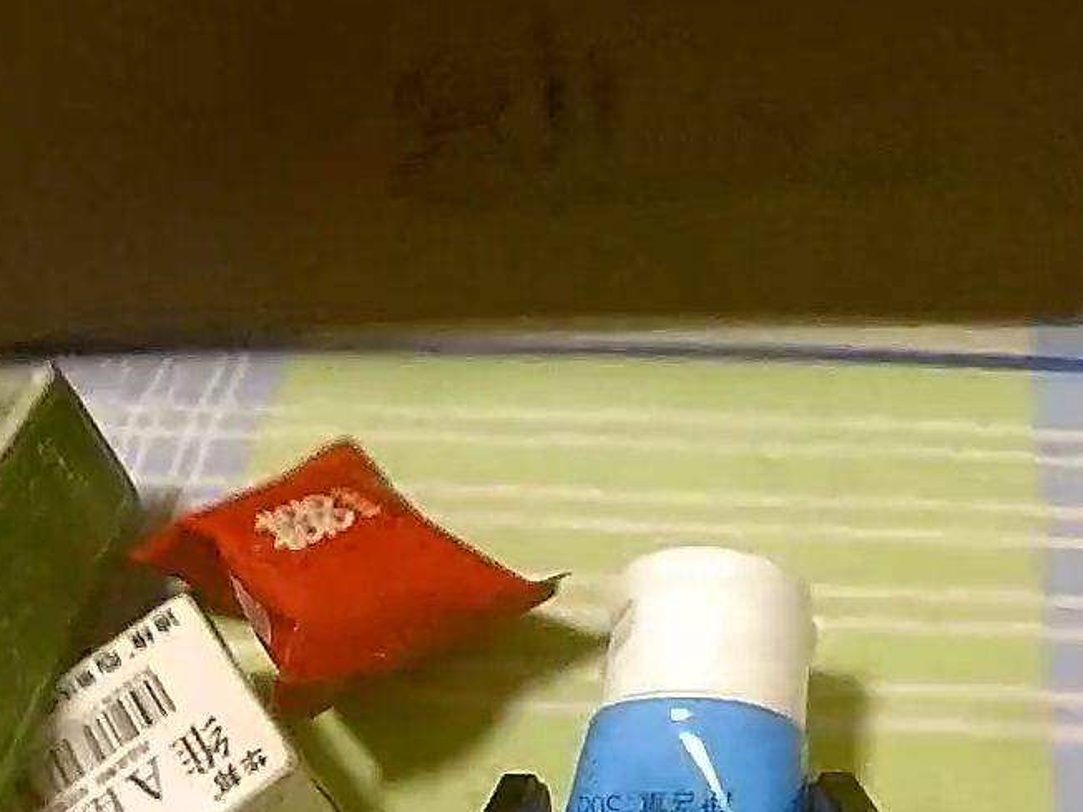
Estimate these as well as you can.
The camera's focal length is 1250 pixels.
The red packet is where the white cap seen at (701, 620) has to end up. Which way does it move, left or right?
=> Left.
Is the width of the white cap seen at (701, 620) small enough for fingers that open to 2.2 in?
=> Yes.
